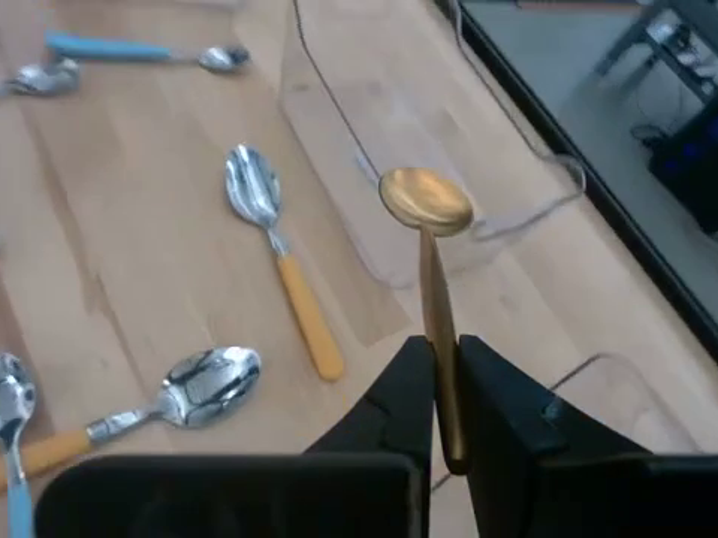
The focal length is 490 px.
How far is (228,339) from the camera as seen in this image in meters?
0.328

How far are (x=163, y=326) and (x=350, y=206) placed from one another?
0.178 metres

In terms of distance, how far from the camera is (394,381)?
8.0 cm

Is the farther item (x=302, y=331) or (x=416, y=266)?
(x=416, y=266)

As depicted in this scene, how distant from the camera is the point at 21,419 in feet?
0.857

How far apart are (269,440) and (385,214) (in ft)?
0.694

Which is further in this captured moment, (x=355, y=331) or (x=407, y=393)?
(x=355, y=331)

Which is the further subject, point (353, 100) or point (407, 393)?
point (353, 100)

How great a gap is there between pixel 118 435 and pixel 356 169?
27.8 cm

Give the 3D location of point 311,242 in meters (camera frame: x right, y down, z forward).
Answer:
(-0.036, -0.021, 0.387)

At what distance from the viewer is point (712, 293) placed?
6.459 ft

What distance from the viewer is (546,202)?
1.690 feet

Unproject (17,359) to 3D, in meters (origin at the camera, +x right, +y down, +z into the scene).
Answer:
(-0.189, 0.050, 0.282)

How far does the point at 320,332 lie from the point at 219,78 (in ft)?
0.825

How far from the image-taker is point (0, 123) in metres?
0.348

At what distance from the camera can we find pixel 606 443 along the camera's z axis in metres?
0.058

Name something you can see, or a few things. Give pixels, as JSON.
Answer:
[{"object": "all-gold spoon", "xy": [428, 201]}]

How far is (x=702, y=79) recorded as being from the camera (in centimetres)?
232.9
